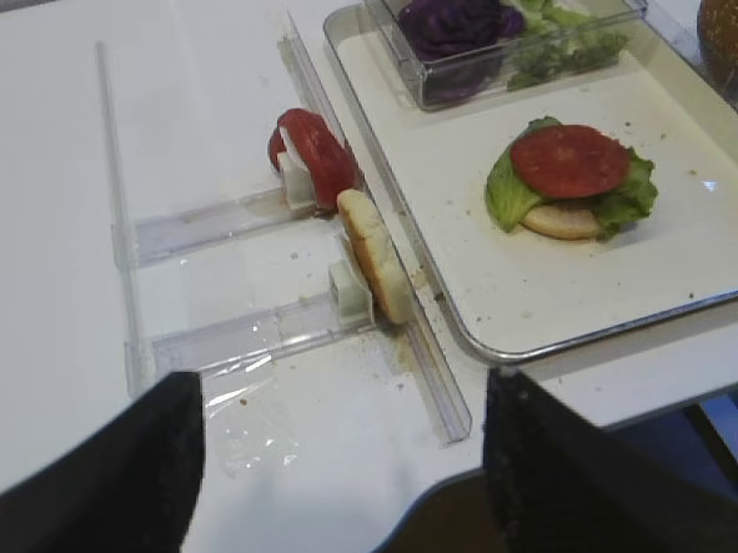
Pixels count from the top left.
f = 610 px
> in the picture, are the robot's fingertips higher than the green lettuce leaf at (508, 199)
No.
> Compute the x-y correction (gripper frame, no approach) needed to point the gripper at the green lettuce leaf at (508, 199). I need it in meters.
0.117 meters to the right, 0.037 meters down.
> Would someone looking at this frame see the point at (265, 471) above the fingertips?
No.
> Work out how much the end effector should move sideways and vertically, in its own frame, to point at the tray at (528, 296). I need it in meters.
0.122 meters to the right, 0.088 meters down.
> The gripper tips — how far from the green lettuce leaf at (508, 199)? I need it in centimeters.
32.5 centimeters.
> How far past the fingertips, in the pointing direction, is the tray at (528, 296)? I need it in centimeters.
25.3 centimeters.
